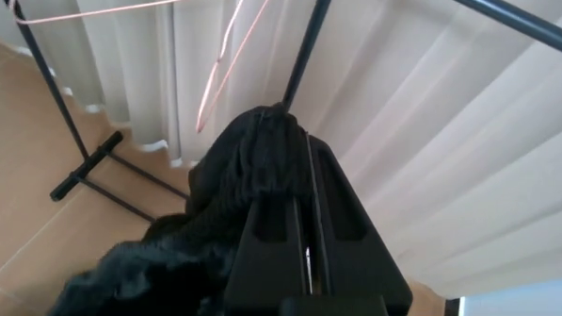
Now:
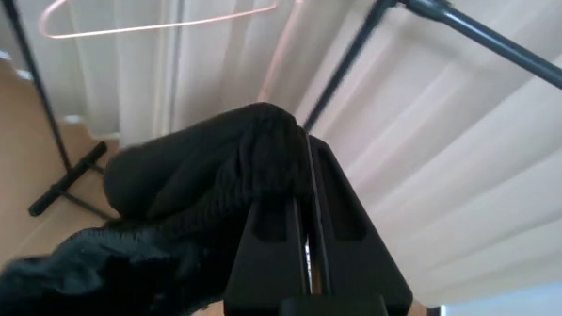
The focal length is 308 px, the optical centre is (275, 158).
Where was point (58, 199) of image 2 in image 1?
[77, 185]
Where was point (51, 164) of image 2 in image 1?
[69, 152]
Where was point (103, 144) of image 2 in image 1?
[118, 133]
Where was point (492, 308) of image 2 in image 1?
[513, 301]
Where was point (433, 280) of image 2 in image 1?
[449, 269]
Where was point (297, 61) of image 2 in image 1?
[287, 40]
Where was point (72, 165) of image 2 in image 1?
[90, 154]
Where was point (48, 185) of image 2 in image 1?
[67, 172]
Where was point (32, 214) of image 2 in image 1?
[54, 199]
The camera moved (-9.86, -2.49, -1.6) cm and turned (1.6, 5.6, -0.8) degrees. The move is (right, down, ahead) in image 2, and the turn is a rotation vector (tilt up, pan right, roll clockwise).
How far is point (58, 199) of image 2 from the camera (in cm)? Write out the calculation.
Same point in image 1: (77, 185)
Lens distortion: small
Without the rotation = (77, 185) rotated by (-1.6, -5.6, 0.8) degrees = (30, 193)
Shift in x = 30 − 58 = -28 px
Pixels from centre = 30 − 275 = -245 px
Depth = (focal length × move right − pixels from centre × move ahead) ÷ shift = (308 × (-9.86) − (-245) × (-1.6)) ÷ (-28) = (-3036.88 − 392) ÷ (-28) = -3428.88 ÷ (-28) = 122.5 cm
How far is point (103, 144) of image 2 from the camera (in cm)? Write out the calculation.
Same point in image 1: (118, 133)
Lens distortion: small
Without the rotation = (118, 133) rotated by (-1.6, -5.6, 0.8) degrees = (79, 138)
Shift in x = 79 − 103 = -24 px
Pixels from centre = 79 − 275 = -196 px
Depth = (focal length × move right − pixels from centre × move ahead) ÷ shift = (308 × (-9.86) − (-196) × (-1.6)) ÷ (-24) = (-3036.88 − 313.6) ÷ (-24) = -3350.48 ÷ (-24) = 139.6 cm
